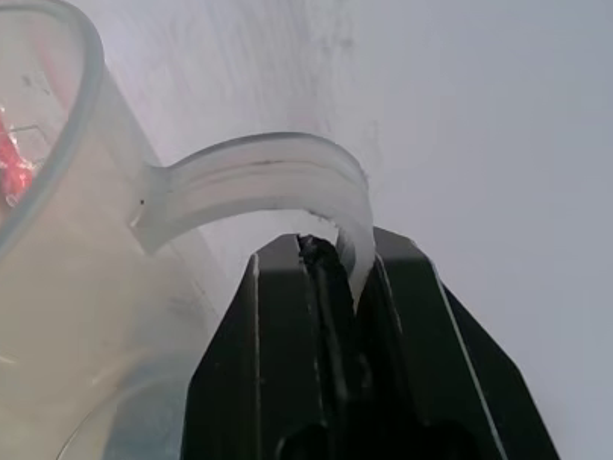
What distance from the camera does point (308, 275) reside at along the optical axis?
0.072 meters

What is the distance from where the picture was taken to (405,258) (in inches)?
2.91

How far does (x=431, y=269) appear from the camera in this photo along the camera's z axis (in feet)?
0.241

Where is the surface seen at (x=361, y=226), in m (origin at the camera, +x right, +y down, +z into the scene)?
(0.007, 0.000, 0.076)

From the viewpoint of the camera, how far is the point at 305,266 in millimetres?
73

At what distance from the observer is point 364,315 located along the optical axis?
2.77 inches

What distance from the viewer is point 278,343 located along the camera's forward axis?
6.3 centimetres

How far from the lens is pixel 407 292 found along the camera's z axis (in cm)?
6.9

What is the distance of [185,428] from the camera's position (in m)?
0.061

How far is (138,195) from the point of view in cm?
8.0

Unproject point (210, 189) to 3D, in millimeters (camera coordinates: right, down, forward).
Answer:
(-13, -5, 77)
